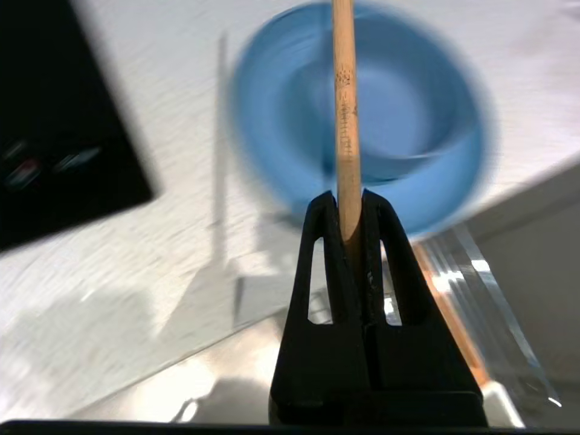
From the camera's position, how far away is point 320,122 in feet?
0.917

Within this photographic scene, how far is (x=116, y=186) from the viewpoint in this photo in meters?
0.253

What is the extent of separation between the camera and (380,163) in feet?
0.883

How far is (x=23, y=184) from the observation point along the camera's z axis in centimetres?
24.4

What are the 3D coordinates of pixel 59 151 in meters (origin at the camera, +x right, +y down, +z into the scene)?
(-0.144, -0.041, 0.254)

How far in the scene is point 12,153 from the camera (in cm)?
24.9

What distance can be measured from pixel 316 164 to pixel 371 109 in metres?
0.070

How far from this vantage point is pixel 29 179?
0.806ft

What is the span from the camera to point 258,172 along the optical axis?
25.4 cm

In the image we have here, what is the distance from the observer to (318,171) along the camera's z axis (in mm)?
268

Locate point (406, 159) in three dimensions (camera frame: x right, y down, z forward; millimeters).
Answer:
(80, -40, 270)

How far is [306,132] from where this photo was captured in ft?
0.907

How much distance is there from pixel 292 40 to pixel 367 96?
0.070 metres

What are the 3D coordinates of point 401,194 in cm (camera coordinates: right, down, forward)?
(7.7, -1.6, 27.1)

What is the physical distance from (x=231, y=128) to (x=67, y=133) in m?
0.103
